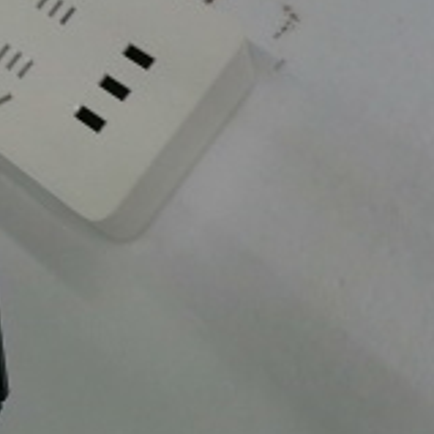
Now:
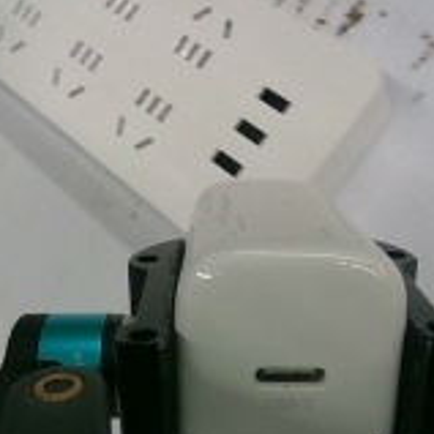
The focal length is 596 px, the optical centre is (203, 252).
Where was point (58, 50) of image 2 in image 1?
out of view
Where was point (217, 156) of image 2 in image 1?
[80, 113]
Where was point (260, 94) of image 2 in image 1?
[125, 50]
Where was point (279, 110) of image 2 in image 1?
[144, 66]
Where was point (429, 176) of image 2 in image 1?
[291, 139]
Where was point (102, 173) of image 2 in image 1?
out of view
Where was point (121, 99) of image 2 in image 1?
out of view
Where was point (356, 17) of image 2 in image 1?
out of view
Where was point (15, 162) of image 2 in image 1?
out of view
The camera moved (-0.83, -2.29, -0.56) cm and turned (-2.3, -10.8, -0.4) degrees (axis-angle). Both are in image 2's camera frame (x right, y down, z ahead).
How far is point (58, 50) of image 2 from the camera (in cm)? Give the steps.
Same point in image 1: out of view, so can't triangulate
Depth by eye ≈ 25.3 cm
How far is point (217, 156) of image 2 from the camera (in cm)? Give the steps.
Same point in image 1: (80, 113)
Lens distortion: small
Without the rotation = (80, 113) rotated by (2.3, 10.8, 0.4) degrees = (194, 90)
Shift in y = 90 - 156 = -66 px
Pixels from centre = 90 - 252 = -162 px
Depth = (focal length × move down - pixels from centre × move ahead) / shift = (596 × (-2.29) - (-162) × (-0.56)) / (-66) = (-1364.84 - 90.72) / (-66) = -1455.56 / (-66) = 22.1 cm
